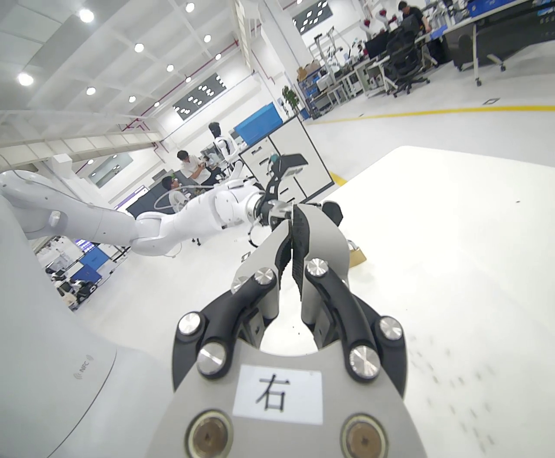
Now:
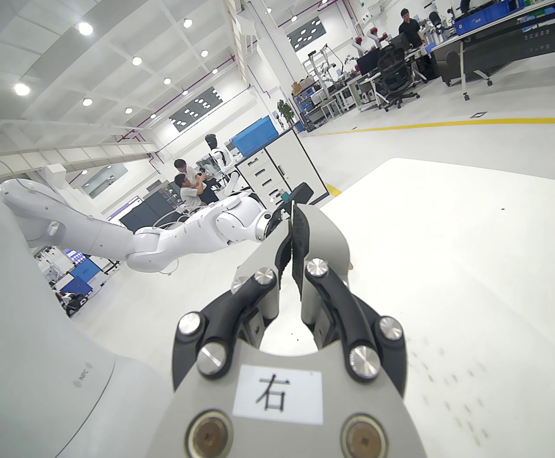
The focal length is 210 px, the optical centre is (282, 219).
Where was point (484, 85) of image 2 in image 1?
[497, 70]
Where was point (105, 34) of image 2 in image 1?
[106, 20]
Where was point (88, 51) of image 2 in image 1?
[90, 39]
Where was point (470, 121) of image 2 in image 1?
[482, 107]
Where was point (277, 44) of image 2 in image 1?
[282, 27]
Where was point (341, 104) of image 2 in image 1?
[347, 90]
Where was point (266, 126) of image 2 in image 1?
[270, 113]
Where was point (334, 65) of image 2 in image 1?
[341, 49]
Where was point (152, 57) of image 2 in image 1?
[154, 43]
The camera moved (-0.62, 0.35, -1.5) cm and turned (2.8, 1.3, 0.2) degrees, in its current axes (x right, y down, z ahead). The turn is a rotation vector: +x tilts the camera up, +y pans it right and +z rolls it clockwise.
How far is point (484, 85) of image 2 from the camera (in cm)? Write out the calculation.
Same point in image 1: (497, 70)
Lens distortion: too large to triangulate
Depth ≈ 247.4 cm
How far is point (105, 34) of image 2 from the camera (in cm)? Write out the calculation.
Same point in image 1: (106, 20)
Lens distortion: too large to triangulate
Depth ≈ 269.6 cm
